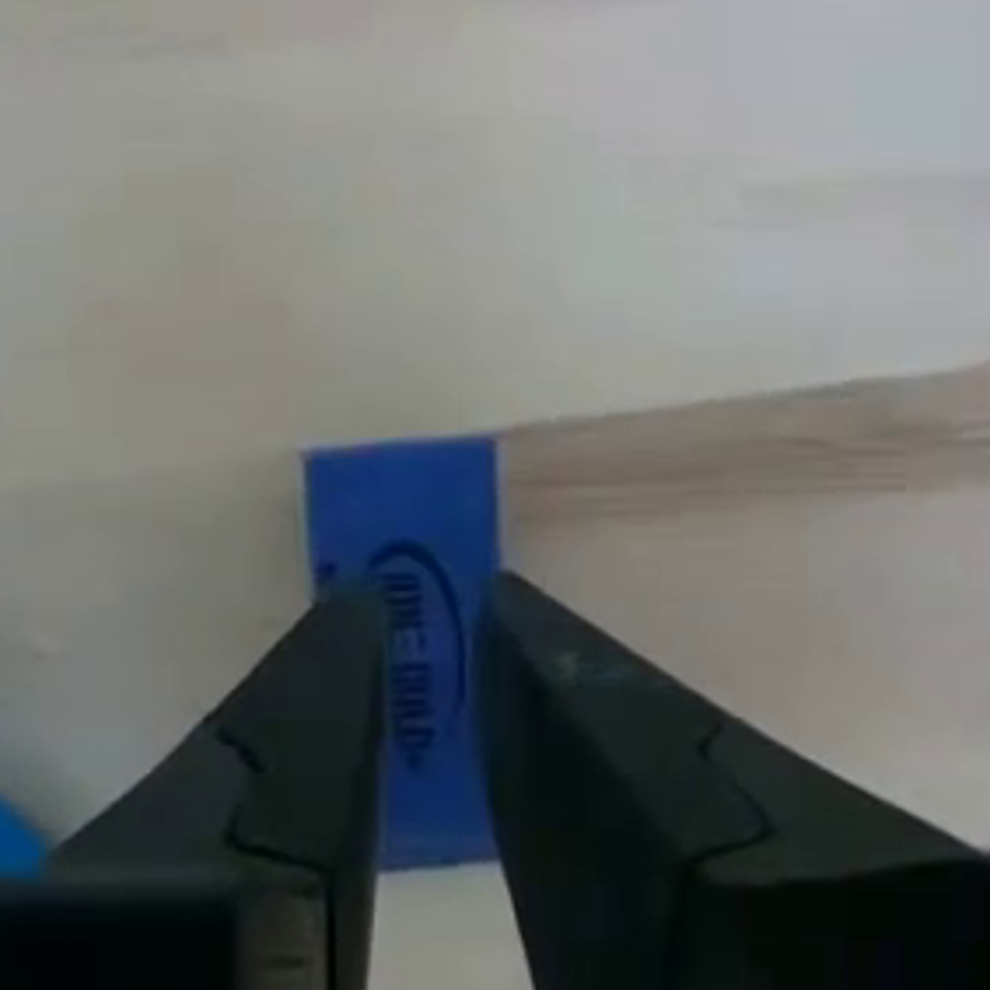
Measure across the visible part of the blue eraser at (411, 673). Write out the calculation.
Physical size: about 4.2 cm
Endpoints: (398, 442), (422, 865)
Apparent size = sqrt((422 - 398)^2 + (865 - 442)^2) = 424 px
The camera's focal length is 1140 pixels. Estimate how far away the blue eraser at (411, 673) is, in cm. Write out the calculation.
Distance from the camera = focal length * physical size / apparent size = 1140 * 4.2 / 424 = 11.3 cm
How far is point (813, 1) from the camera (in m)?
0.115
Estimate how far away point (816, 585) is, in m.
0.123
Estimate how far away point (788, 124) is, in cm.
11.7
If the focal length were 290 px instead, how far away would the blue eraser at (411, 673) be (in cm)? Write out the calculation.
Distance from the camera = focal length * physical size / apparent size = 290 * 4.2 / 424 = 2.9 cm
